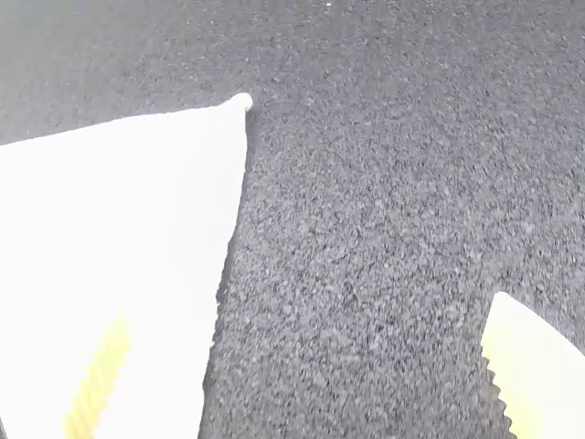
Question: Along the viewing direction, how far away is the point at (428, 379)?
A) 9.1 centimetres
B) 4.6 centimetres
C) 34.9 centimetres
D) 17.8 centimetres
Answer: D

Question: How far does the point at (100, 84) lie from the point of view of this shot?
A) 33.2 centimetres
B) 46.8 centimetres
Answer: A

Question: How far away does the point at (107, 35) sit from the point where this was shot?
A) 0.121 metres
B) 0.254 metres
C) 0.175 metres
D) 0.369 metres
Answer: D

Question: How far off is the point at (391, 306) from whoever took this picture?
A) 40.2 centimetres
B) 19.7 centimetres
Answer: B

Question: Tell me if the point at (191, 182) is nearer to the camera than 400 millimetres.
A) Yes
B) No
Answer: A

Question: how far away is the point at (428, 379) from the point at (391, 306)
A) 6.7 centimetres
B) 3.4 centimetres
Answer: B

